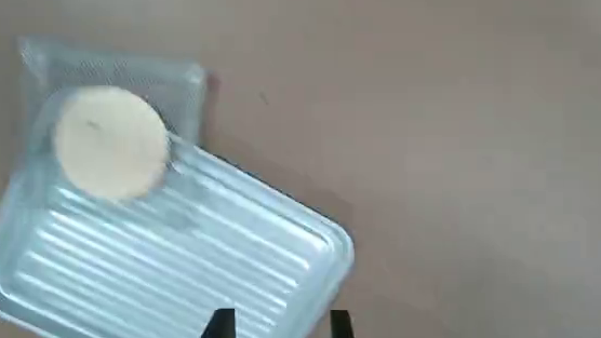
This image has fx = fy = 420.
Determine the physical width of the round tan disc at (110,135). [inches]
3.2 inches
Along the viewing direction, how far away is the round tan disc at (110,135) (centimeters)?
31.1 centimeters
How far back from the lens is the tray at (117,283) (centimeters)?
34.6 centimeters
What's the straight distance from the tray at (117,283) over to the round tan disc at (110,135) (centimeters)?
12.3 centimeters
